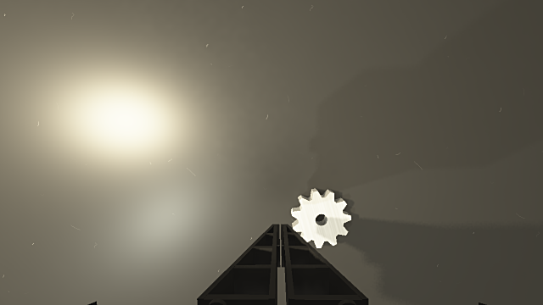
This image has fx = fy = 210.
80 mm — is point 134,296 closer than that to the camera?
no
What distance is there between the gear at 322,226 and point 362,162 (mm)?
Estimated: 60 mm.
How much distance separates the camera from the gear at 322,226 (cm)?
16.3 cm from the camera.
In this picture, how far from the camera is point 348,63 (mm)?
The depth is 162 mm.
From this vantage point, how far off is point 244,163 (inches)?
About 6.6 in from the camera.
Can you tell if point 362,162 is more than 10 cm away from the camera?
yes
